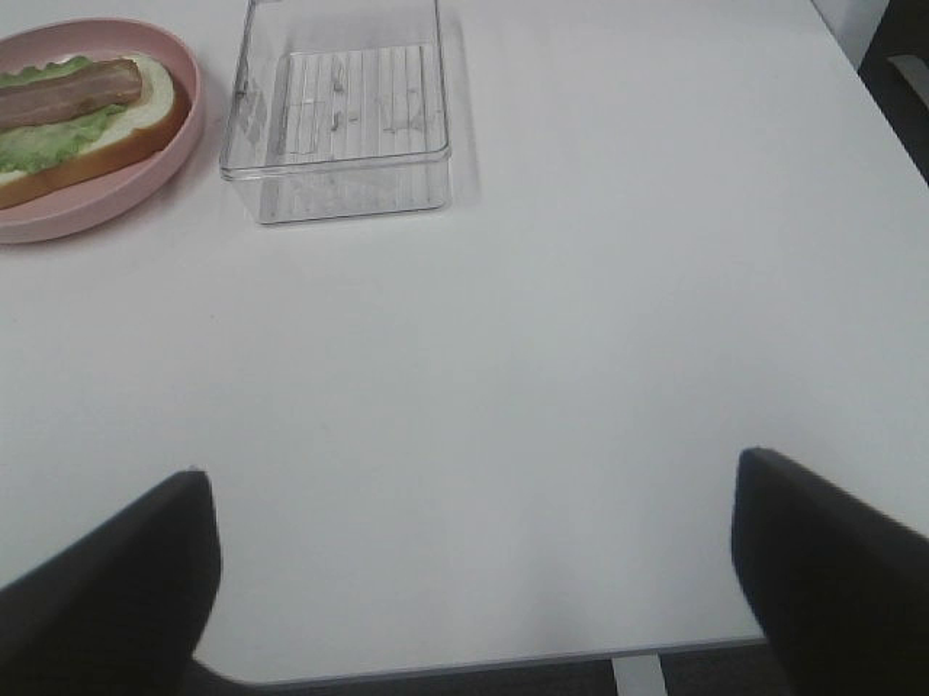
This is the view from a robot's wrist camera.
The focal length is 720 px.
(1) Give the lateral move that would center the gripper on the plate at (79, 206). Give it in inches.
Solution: left 8.6 in
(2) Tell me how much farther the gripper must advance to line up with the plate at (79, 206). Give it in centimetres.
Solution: approximately 33.0 cm
